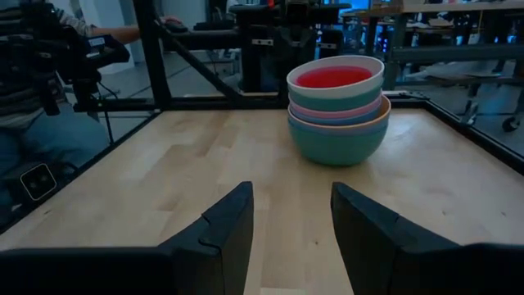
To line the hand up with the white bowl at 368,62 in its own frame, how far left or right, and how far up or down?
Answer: Right 162 millimeters / up 35 millimeters.
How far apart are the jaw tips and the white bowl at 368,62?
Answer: 400 millimeters.
